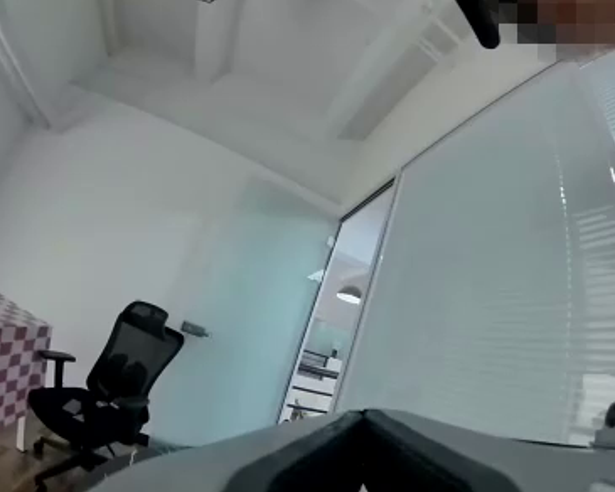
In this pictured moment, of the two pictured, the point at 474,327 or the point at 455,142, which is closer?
the point at 474,327

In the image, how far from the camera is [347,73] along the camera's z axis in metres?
2.295

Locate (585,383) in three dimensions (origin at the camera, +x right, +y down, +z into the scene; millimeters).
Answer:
(544, 257, 269)

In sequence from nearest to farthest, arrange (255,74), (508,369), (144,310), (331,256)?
(508,369)
(144,310)
(331,256)
(255,74)

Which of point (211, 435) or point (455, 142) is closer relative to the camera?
point (455, 142)

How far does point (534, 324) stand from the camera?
441mm

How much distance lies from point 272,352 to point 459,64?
2585 millimetres

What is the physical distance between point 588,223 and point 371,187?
158.0 centimetres

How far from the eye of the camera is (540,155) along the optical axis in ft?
2.018

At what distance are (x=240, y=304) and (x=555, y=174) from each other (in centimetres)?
202.3

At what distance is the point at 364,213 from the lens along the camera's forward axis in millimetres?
2137

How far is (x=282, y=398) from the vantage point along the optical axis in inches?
72.84

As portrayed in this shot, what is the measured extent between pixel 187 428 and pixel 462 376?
1.968m

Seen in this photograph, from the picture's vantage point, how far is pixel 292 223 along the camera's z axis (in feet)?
7.547

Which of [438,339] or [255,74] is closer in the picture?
[438,339]

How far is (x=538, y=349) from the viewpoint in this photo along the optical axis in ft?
1.323

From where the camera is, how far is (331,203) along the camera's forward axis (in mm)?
2498

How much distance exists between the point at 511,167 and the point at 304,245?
1743 millimetres

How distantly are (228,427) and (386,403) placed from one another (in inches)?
59.24

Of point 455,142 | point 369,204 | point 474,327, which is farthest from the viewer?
point 369,204

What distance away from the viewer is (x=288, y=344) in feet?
6.546

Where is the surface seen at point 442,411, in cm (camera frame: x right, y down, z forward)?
(37.8, 48.1, 56.7)

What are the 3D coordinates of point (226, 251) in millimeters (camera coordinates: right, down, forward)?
(-646, 39, 2065)
